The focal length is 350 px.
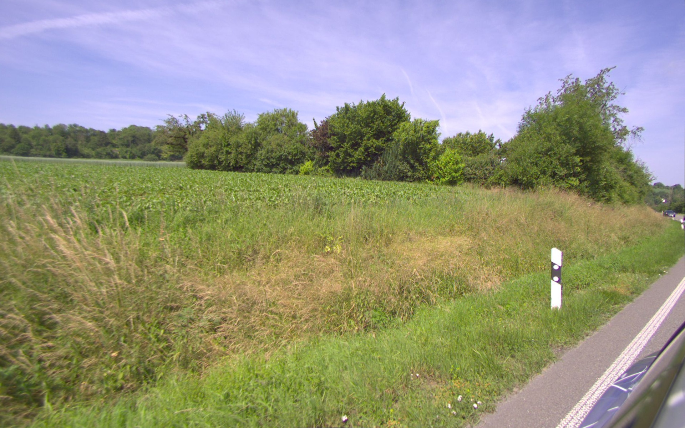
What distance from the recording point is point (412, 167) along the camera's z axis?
92.4 feet

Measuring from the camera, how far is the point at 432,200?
12.1 meters

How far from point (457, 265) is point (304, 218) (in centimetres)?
334

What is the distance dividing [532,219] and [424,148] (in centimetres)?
1558

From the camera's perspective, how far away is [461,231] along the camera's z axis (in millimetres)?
10375

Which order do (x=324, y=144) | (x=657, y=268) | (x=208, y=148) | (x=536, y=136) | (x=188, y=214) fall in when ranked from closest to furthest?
(x=188, y=214), (x=657, y=268), (x=536, y=136), (x=324, y=144), (x=208, y=148)

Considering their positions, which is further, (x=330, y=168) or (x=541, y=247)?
(x=330, y=168)

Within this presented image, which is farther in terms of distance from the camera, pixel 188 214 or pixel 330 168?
pixel 330 168

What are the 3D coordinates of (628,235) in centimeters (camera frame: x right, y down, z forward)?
(1365, 116, 1665)

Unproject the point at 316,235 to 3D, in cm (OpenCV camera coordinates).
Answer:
(-45, 52, 740)

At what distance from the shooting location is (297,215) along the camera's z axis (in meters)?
7.89

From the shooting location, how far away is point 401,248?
8.52m

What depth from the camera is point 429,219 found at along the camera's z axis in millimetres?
10457

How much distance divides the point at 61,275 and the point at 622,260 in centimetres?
1231

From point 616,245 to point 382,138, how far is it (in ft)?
62.5

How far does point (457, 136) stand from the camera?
40339mm

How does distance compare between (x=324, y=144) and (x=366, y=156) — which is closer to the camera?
(x=366, y=156)

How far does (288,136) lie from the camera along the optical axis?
3610 cm

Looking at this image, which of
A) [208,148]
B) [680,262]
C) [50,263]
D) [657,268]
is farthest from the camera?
[208,148]

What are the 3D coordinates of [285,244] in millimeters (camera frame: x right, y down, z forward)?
(-943, 590, 6322)

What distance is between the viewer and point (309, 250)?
23.0 ft

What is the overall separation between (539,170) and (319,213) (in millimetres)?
20001

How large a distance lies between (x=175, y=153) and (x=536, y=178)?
146 feet
